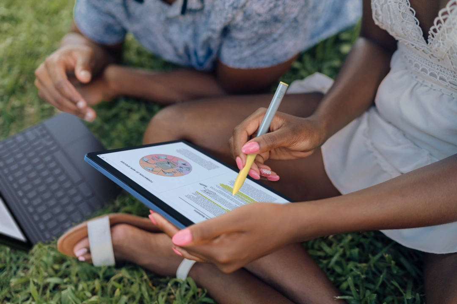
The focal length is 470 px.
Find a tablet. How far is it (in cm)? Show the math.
Pixel: (179, 180)
Edge pixels: (84, 158), (291, 200)
Apparent size = √((291 − 84)² + (200 − 158)²) = 211 px
Real size ≈ 27.1 cm
Depth = focal length × real size / apparent size = 470 × 27.1 / 211 = 60.4 cm
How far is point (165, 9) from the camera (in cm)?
87.3
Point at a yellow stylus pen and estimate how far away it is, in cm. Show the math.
Pixel: (260, 132)
Edge pixels: (233, 194), (284, 83)
Apparent size = √((284 − 233)² + (194 − 83)²) = 122 px
Real size ≈ 15.5 cm
Depth = focal length × real size / apparent size = 470 × 15.5 / 122 = 59.7 cm
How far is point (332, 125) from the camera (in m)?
0.71
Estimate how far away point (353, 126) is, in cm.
77.2
